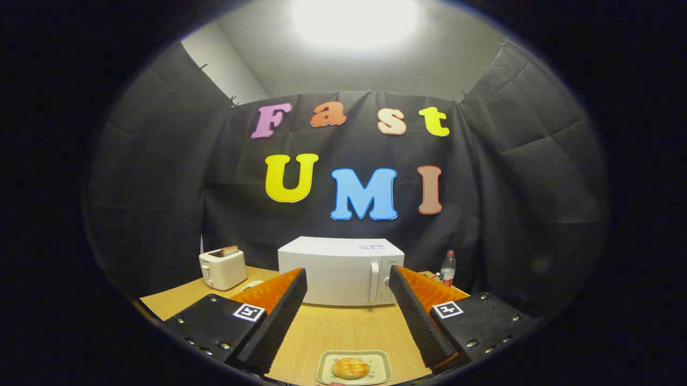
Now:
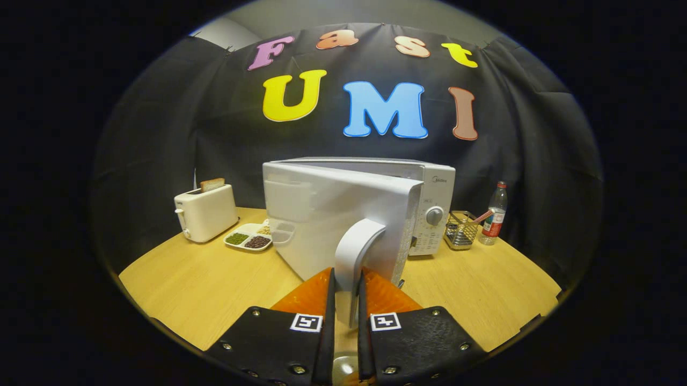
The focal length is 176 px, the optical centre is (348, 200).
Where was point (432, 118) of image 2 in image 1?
[401, 200]
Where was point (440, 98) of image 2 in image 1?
[410, 180]
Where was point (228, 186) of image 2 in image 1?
[241, 252]
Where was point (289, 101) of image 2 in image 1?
[287, 183]
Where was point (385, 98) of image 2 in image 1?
[364, 186]
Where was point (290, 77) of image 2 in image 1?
[288, 158]
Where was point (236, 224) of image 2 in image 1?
[246, 279]
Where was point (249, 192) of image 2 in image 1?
[253, 254]
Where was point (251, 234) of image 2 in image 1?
hidden
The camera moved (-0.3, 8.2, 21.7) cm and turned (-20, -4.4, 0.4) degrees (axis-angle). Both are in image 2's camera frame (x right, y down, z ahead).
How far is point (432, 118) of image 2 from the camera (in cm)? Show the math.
In image 1: (401, 200)
Lens distortion: too large to triangulate
Depth ≈ 58.4 cm
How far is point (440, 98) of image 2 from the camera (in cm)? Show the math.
In image 1: (410, 180)
Lens distortion: too large to triangulate
Depth ≈ 55.1 cm
